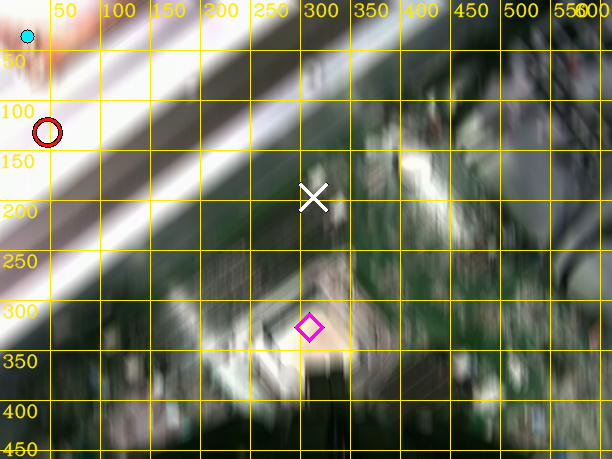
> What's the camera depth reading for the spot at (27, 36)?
Approximately 24.0 cm
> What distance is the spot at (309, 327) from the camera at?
Approximately 22.3 cm
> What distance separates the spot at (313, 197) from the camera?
Approximately 22.3 cm
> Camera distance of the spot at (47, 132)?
Approximately 24.8 cm
